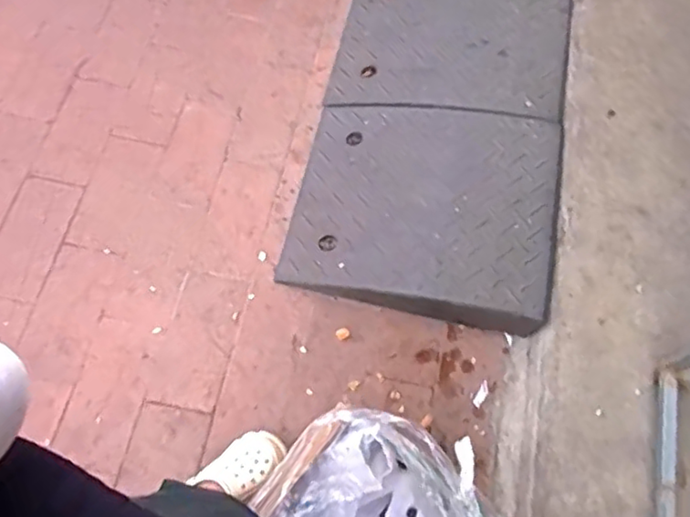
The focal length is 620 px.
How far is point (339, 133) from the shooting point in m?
1.549

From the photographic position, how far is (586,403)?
49.67 inches

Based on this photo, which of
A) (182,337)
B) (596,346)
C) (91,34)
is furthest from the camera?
(91,34)

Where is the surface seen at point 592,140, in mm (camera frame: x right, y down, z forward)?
(584, -278, 1428)

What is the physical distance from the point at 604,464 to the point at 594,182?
595mm

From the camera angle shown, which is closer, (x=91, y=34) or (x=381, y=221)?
(x=381, y=221)

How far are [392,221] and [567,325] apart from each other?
0.429 metres

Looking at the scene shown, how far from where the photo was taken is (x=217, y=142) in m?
1.561

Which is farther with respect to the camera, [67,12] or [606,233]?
[67,12]

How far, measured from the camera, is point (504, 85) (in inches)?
58.12

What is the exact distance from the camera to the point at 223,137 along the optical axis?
1.565m

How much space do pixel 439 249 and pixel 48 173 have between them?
940 mm

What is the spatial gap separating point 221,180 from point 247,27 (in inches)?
18.85

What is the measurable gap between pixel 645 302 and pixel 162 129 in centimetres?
119.1

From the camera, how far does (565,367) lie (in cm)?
124.5

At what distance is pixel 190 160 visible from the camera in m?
1.544

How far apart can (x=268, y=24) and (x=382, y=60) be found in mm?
359

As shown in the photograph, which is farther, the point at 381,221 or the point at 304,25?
the point at 304,25

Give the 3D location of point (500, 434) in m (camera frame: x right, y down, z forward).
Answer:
(0.334, 0.373, 1.368)

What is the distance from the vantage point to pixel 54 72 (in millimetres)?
1593

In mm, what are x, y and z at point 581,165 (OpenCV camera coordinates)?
(547, -216, 1407)

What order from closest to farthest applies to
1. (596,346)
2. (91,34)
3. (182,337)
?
(596,346), (182,337), (91,34)

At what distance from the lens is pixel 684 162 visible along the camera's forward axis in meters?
1.406
